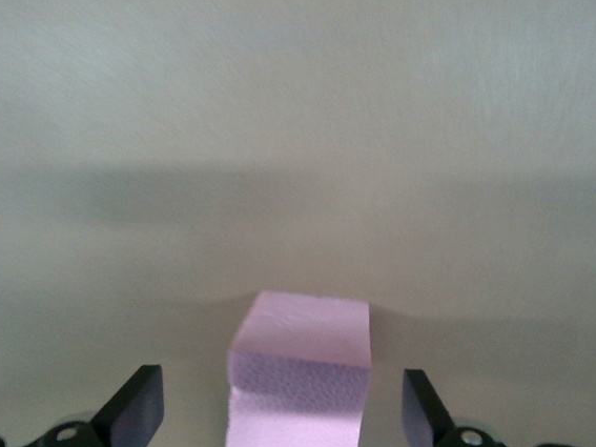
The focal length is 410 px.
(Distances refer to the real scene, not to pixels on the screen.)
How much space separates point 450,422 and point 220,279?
0.148 meters

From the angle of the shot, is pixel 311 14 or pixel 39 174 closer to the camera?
pixel 311 14

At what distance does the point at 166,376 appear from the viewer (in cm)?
25.0

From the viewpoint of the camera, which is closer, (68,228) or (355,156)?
(355,156)

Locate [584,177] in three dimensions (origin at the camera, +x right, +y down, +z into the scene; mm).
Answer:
(139, -22, 192)

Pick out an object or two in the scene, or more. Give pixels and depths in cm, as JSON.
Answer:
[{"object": "pink block", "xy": [300, 384], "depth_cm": 16.8}]

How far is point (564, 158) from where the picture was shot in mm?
191

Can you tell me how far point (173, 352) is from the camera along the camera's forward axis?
245mm

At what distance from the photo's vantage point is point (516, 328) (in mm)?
212

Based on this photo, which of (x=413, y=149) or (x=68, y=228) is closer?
(x=413, y=149)

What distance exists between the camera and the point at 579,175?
0.630ft

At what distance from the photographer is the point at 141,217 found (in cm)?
22.7

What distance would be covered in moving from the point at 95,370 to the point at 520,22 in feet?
0.990

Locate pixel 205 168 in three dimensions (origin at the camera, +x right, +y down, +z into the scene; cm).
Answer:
(-4.8, -2.9, 21.6)

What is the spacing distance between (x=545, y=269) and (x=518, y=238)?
22mm

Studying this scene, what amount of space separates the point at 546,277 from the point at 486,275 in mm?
30

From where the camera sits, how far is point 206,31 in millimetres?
200

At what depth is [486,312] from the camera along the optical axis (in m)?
0.213
